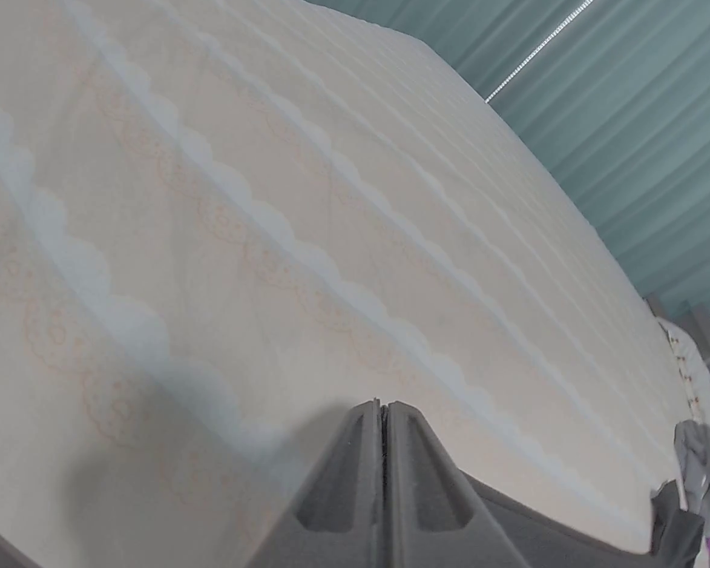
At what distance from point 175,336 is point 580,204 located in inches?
62.93

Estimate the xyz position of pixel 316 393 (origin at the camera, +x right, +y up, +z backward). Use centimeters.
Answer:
(-1.5, -4.2, -11.9)

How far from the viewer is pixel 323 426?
0.113 m

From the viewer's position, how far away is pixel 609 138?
38.78 inches

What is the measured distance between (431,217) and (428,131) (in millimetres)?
171

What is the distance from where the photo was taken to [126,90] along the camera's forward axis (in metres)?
0.129

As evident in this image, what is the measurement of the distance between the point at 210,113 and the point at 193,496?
7.08 inches

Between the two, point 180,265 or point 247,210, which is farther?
point 247,210

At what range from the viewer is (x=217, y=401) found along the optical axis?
0.319 ft

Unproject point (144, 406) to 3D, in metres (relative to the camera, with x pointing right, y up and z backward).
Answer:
(-0.064, -0.038, -0.084)

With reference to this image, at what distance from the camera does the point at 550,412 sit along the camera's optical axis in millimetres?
201

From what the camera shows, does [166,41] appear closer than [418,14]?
Yes

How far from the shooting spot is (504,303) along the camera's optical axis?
0.776ft

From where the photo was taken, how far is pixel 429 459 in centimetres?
6.8

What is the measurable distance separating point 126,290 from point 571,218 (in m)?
0.868

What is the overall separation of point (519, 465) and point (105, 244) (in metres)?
0.230

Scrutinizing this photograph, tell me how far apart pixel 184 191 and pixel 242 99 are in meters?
0.093

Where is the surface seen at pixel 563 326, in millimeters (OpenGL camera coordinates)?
(219, -49, -291)

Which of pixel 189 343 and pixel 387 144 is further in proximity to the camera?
pixel 387 144

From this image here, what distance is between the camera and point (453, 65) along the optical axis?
1.136 m

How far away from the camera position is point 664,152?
0.888 metres

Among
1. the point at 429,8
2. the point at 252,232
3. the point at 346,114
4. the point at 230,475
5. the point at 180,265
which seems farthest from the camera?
the point at 429,8

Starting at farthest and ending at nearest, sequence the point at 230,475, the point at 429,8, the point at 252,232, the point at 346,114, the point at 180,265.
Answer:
1. the point at 429,8
2. the point at 346,114
3. the point at 252,232
4. the point at 180,265
5. the point at 230,475
